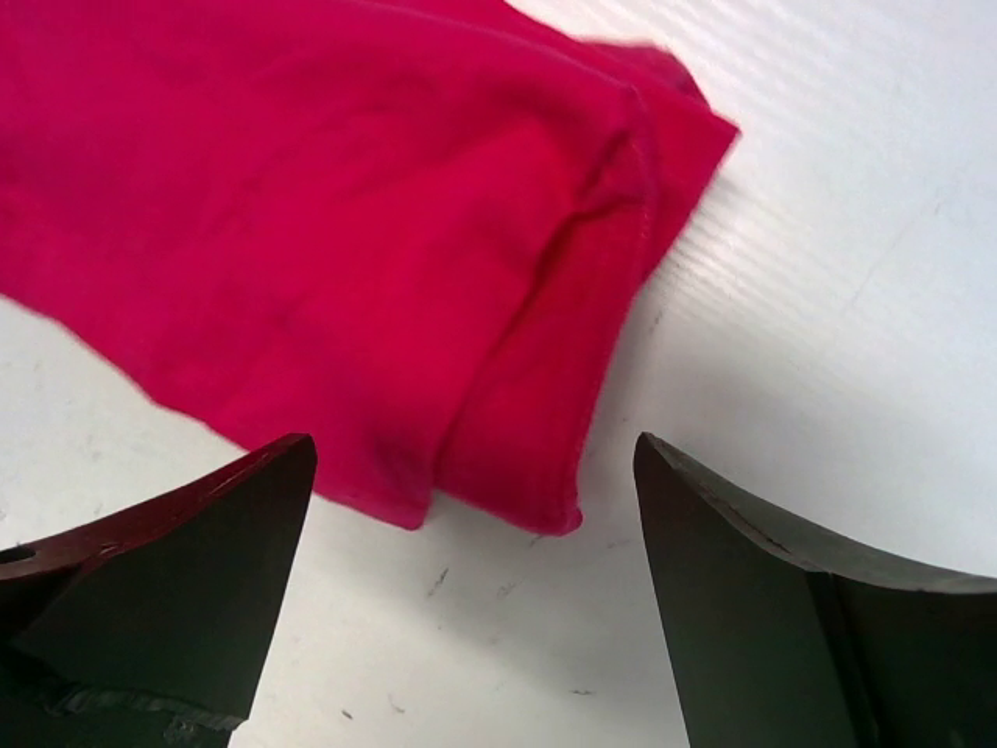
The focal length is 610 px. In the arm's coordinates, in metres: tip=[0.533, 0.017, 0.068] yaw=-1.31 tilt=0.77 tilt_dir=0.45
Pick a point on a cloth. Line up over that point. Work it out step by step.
Cloth: pixel (371, 226)
Where the gripper would land: (487, 435)
Offset right in the picture ≈ -0.033 m
Offset up in the picture ≈ 0.056 m
Picture right, in the arm's axes = (cos(yaw), sin(yaw)) = (cos(-1.31), sin(-1.31)) = (0.258, -0.966)
Picture up, in the arm's axes = (-sin(yaw), cos(yaw)) = (0.966, 0.258)
Move = offset right × picture right + offset up × picture up = -0.033 × (0.258, -0.966) + 0.056 × (0.966, 0.258) = (0.046, 0.046) m
Target = tip + move = (0.533, 0.017) + (0.046, 0.046) = (0.579, 0.063) m
Length of the move = √(0.046² + 0.046²) = 0.065 m
Lined up already (within 0.02 m)? 0.065 ≥ 0.02, so no
